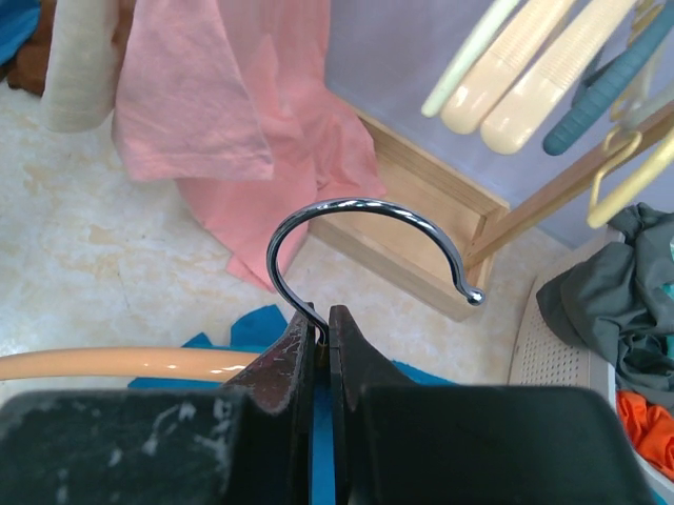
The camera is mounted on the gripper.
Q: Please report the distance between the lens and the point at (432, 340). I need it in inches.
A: Depth: 24.2in.
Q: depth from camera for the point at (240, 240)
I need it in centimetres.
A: It's about 57.3cm away.
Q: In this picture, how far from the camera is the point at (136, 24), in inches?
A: Close to 11.4in.
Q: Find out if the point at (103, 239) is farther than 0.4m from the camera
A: Yes
